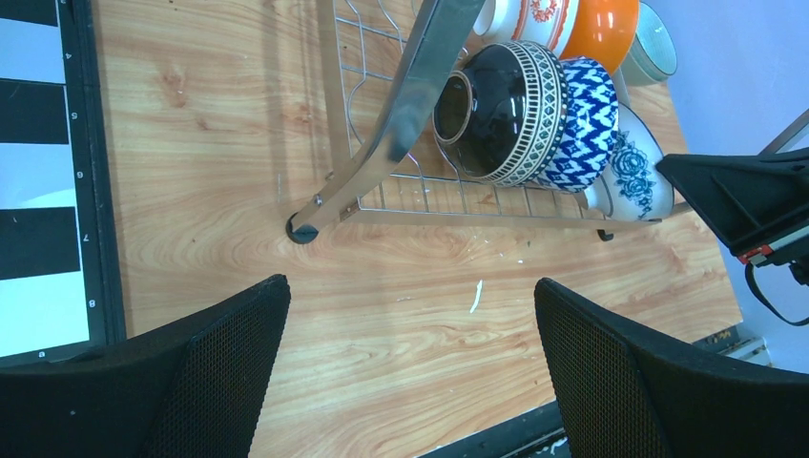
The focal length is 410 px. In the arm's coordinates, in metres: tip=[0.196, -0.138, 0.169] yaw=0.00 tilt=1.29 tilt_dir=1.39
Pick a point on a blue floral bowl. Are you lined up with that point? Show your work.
Blue floral bowl: at (580, 161)
Spot straight below the gripper: (285, 329)
Gap right in the picture: about 0.180 m
Gap up in the picture: about 0.133 m
Picture right, in the arm's axes = (cos(yaw), sin(yaw)) = (cos(0.00), sin(0.00)) = (1.000, 0.000)
Picture up, in the arm's axes = (-sin(yaw), cos(yaw)) = (0.000, 1.000)
Move = gap right * picture right + gap up * picture up = 0.180 * (1.000, 0.000) + 0.133 * (0.000, 1.000) = (0.180, 0.133) m
Target = tip + move = (0.196, -0.138) + (0.180, 0.133) = (0.376, -0.005) m
Distance to move = sqrt(0.180^2 + 0.133^2) = 0.224 m
Lined up (within 0.02 m)? 0.224 >= 0.02, so no
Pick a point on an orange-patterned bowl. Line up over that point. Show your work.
Orange-patterned bowl: at (605, 24)
Spot straight below the gripper: (285, 329)
Gap right in the picture: about 0.218 m
Gap up in the picture: about 0.281 m
Picture right, in the arm's axes = (cos(yaw), sin(yaw)) = (cos(0.00), sin(0.00)) = (1.000, 0.000)
Picture up, in the arm's axes = (-sin(yaw), cos(yaw)) = (0.000, 1.000)
Move = gap right * picture right + gap up * picture up = 0.218 * (1.000, 0.000) + 0.281 * (0.000, 1.000) = (0.218, 0.281) m
Target = tip + move = (0.196, -0.138) + (0.218, 0.281) = (0.414, 0.143) m
Distance to move = sqrt(0.218^2 + 0.281^2) = 0.356 m
Lined up already (within 0.02 m)? 0.356 >= 0.02, so no
